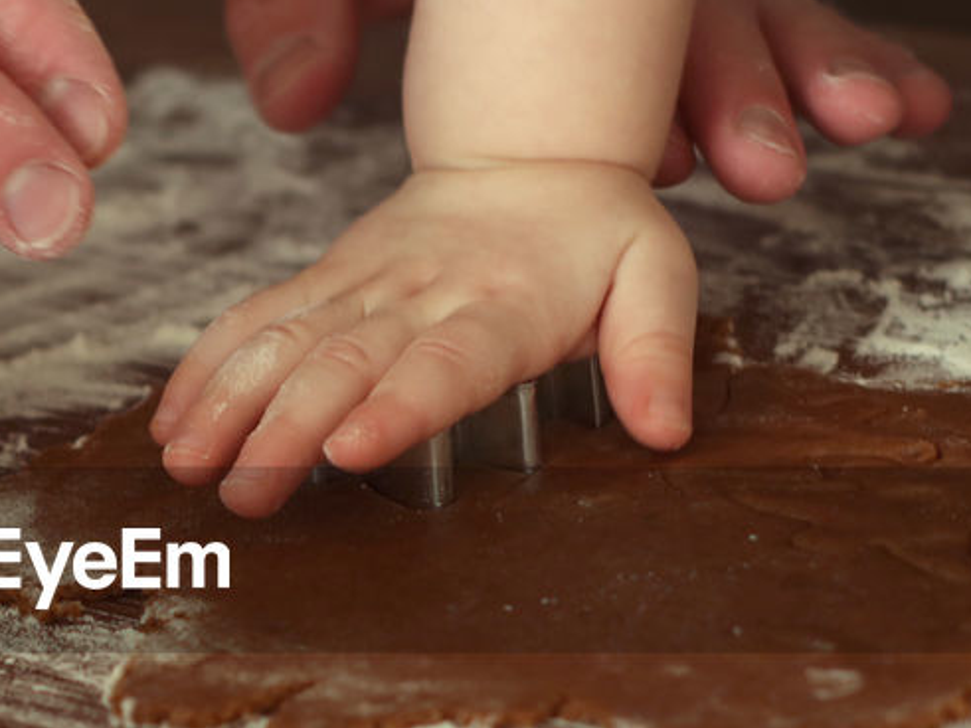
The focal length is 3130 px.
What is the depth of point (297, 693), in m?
0.537
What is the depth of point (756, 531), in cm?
56.9
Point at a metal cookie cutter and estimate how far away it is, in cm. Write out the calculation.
Pixel: (491, 436)
Edge pixels: (315, 481), (606, 384)
Apparent size = √((606 − 315)² + (481 − 384)²) = 307 px
Actual size ≈ 5.9 cm
Distance from the camera = focal length × actual size ÷ apparent size = 3130 × 5.9 ÷ 307 = 60.2 cm
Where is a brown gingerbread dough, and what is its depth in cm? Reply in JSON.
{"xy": [754, 564], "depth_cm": 55.8}
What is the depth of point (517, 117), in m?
0.640
